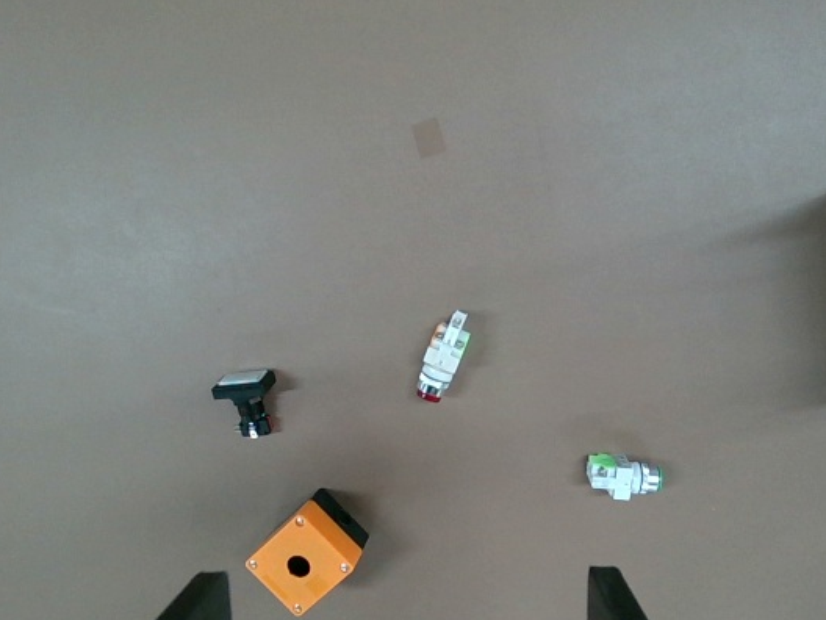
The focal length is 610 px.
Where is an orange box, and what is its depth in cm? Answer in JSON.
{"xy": [315, 550], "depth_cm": 54.5}
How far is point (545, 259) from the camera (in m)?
0.537
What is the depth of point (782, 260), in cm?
51.7
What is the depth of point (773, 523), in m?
0.561
